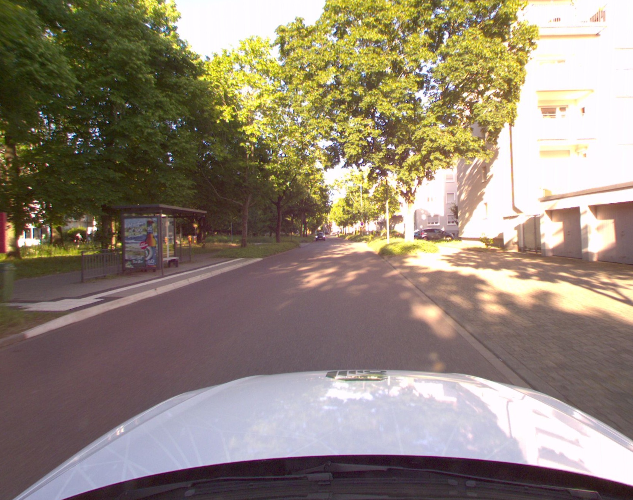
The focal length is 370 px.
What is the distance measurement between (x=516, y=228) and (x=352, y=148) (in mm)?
9899

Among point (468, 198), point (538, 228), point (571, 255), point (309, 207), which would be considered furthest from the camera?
point (309, 207)

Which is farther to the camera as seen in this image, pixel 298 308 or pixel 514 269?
pixel 514 269

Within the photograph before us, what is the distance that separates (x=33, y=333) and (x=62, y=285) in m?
5.05

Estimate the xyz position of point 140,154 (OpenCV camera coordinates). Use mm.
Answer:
(-7981, -4368, 17647)

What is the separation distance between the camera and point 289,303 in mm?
7838

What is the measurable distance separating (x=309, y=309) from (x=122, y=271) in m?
10.5

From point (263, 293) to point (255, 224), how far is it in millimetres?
50381

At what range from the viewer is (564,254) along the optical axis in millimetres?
13963

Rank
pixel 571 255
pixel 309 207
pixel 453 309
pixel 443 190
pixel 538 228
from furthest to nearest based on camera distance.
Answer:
pixel 309 207, pixel 443 190, pixel 538 228, pixel 571 255, pixel 453 309

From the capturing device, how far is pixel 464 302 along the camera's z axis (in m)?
7.19

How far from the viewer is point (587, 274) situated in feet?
30.2

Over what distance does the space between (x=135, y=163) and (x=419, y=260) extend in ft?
53.2

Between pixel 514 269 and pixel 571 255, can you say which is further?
pixel 571 255

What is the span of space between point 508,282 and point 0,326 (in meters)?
10.0

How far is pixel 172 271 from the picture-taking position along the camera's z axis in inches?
537

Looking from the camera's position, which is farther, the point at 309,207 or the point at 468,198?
the point at 309,207

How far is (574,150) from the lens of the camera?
2077 centimetres

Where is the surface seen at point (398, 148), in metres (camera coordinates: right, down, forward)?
(4.27, -5.15, 18.47)

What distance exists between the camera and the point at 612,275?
8.80 metres

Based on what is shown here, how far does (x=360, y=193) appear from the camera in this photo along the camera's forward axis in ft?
219

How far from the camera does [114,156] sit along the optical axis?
692 inches

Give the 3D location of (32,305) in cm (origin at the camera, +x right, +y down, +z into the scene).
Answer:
(-572, 110, 824)
